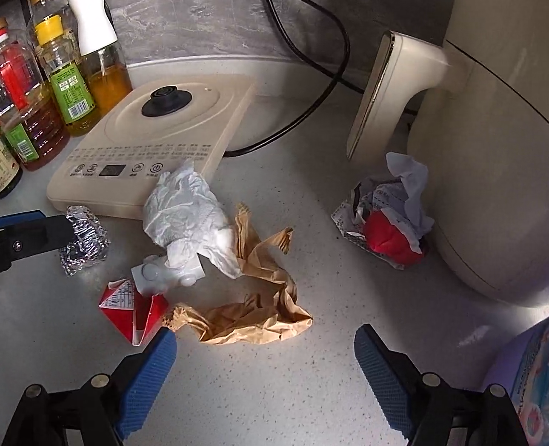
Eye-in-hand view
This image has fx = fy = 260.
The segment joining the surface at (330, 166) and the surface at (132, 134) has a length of 18.7 cm.
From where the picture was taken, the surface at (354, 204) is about 16.0 cm away.
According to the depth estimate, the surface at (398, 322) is 14.4 cm from the camera.
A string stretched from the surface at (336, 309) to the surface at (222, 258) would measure 7.4 cm.
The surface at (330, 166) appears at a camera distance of 22.7 cm.
